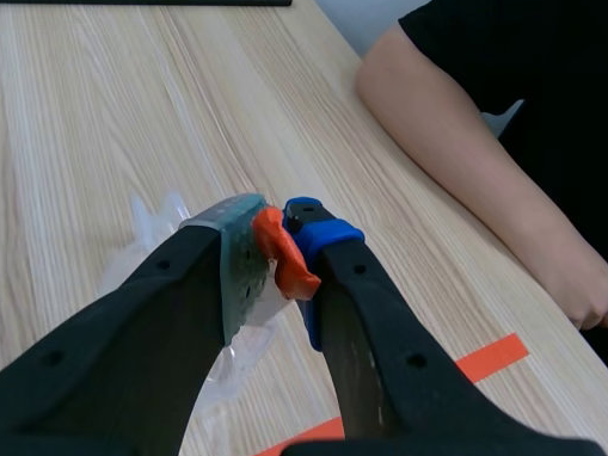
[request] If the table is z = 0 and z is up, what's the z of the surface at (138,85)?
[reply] 0.0 inches
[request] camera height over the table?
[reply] 12.3 inches
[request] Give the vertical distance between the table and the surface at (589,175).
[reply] 2.8 inches
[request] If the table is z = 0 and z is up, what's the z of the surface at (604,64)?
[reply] 6.0 inches
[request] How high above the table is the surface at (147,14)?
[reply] 0.0 inches
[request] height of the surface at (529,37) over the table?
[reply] 5.4 inches
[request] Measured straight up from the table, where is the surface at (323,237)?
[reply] 9.2 inches
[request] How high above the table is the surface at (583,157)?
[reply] 3.1 inches
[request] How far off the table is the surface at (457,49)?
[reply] 4.1 inches
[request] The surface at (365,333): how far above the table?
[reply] 9.8 inches
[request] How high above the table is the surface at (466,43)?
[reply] 4.4 inches
